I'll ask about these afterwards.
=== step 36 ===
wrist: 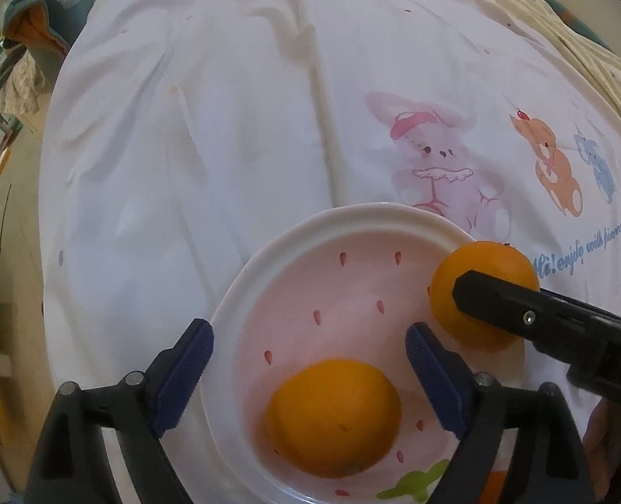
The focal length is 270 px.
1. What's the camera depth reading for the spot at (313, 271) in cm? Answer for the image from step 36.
15.0 cm
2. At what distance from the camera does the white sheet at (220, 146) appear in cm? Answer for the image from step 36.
16.9 cm
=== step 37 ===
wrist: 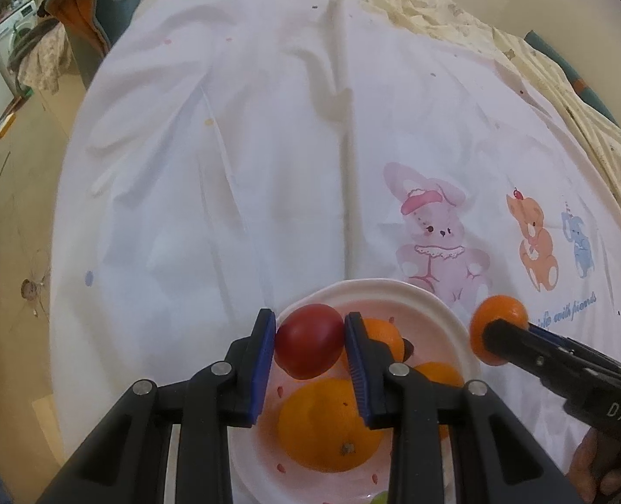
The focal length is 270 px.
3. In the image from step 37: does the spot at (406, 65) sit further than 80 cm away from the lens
no
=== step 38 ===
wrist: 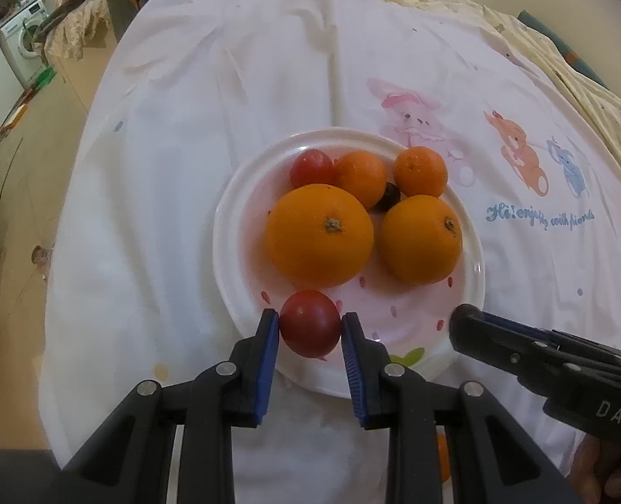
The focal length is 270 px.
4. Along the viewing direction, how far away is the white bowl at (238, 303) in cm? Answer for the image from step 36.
13.0 cm
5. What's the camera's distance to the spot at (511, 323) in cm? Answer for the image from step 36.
7.7 cm
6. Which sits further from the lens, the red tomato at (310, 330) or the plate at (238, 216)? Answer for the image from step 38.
the plate
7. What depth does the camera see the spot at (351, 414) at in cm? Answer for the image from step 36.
9.2 cm
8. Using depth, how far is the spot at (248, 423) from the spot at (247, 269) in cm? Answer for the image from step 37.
12.2 cm
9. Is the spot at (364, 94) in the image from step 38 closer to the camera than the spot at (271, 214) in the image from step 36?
no
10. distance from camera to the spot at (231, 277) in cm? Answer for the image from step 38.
14.6 cm
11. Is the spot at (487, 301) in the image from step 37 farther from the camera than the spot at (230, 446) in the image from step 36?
yes
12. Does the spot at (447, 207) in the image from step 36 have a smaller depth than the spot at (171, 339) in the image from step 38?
no
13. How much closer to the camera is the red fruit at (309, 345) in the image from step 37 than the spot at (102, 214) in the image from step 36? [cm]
2.5 cm
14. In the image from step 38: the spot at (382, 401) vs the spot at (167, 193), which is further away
the spot at (167, 193)
